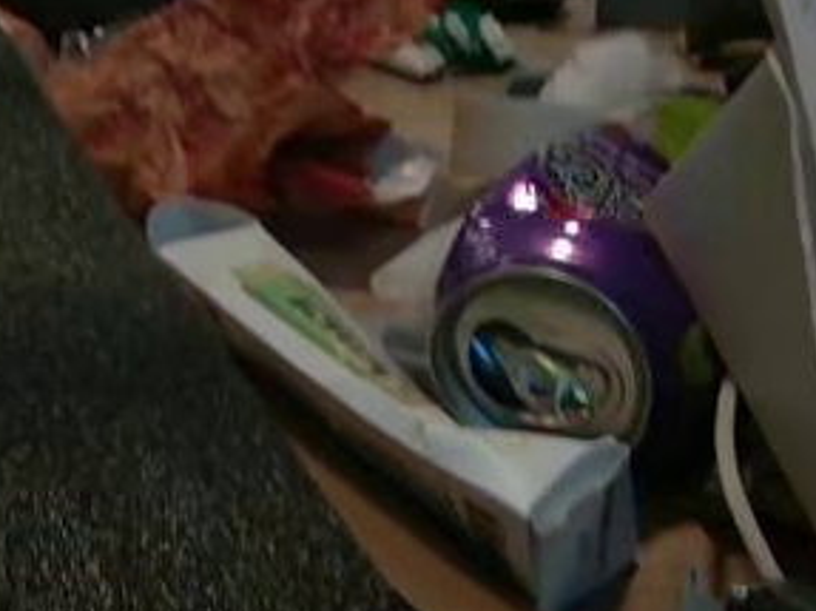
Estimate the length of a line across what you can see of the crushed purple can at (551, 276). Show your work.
Real size ≈ 5.3 cm
Endpoints: (448, 253), (692, 308)
Apparent size = √((692 − 448)² + (308 − 253)²) = 250 px
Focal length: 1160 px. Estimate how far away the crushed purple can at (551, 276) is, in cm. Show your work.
Distance from the camera = focal length × real size / apparent size = 1160 × 5.3 / 250 = 24.6 cm
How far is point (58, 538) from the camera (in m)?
0.170
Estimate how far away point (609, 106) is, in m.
0.325
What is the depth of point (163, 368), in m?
0.207
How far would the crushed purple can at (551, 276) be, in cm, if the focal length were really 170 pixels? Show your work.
Distance from the camera = focal length × real size / apparent size = 170 × 5.3 / 250 = 3.6 cm
